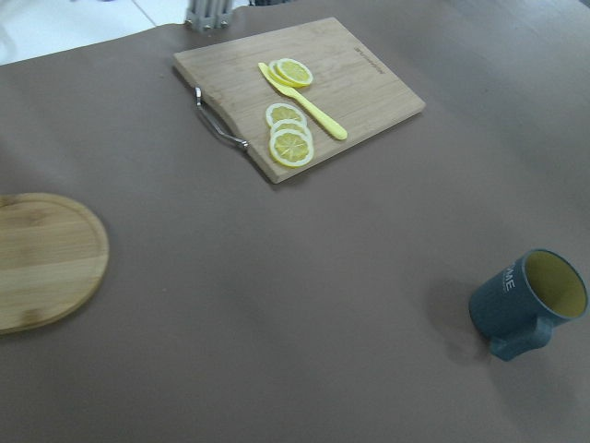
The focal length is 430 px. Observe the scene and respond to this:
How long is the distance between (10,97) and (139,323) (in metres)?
0.315

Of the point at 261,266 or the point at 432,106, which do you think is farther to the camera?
the point at 432,106

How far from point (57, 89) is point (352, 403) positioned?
0.491 metres

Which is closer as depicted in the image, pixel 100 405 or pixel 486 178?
pixel 100 405

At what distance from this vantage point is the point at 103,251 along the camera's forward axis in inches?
16.32

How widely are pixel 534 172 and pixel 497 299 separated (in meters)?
0.347

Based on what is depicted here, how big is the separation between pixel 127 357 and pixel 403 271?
0.319 meters

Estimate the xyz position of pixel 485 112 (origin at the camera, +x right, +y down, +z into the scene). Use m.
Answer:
(0.344, -0.203, 0.776)

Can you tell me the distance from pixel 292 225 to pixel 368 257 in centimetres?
9.9

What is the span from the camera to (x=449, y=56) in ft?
2.792

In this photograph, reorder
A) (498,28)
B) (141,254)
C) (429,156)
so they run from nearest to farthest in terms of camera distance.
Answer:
(141,254)
(429,156)
(498,28)

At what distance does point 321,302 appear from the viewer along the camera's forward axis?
0.464 metres

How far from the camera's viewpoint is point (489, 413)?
17.74 inches

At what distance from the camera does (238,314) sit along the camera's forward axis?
0.428 metres

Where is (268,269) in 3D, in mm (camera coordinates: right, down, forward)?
(-29, 49, 467)

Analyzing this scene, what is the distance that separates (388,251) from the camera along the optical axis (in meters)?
0.531

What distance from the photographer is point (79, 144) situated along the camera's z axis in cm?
48.3

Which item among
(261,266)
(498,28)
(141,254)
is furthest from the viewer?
(498,28)

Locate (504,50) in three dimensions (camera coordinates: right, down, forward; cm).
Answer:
(46.1, -38.3, 94.2)

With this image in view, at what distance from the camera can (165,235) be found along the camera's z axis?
45.2 cm

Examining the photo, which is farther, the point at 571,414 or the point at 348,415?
the point at 571,414

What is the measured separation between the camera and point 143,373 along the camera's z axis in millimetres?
373

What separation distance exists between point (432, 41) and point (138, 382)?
82.1cm
